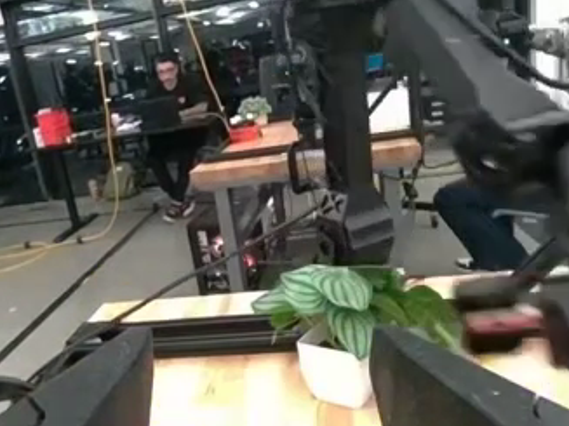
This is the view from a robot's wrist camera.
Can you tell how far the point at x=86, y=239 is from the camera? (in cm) 472.5 cm
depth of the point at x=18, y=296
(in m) 3.600 m
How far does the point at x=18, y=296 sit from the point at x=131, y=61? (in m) 2.531 m
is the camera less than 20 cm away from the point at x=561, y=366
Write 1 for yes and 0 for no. 0
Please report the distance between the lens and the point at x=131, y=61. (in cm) 516.3 cm
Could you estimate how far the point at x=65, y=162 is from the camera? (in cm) 495.1 cm
